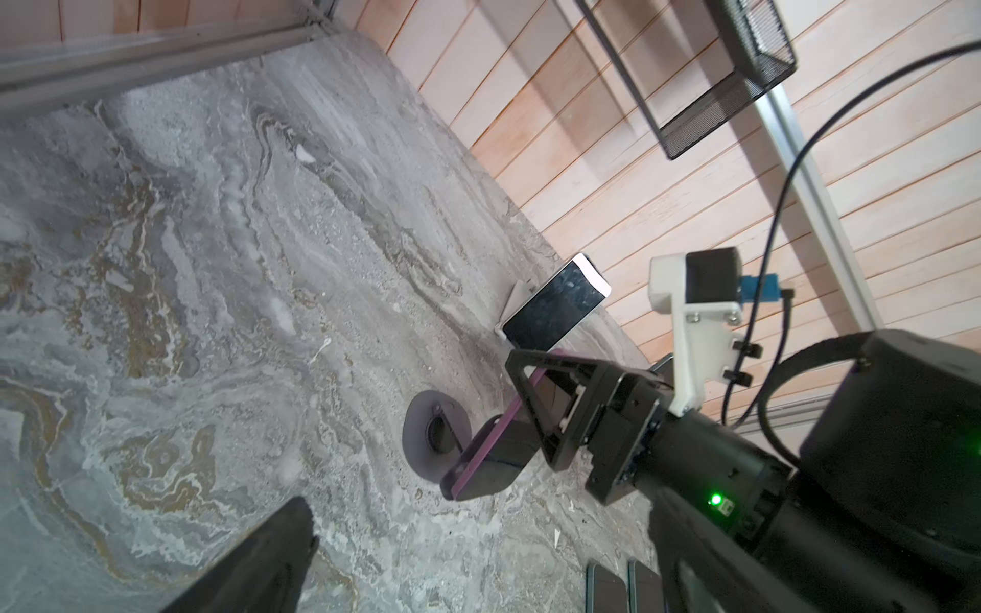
[request] Exercise: find the lateral displacement from the fingertips to the phone located at column 574, row 292.
[reply] 12.9 cm right.
[request] What distance is the phone located at column 574, row 292 from the camera at?
[reply] 45.4 cm.
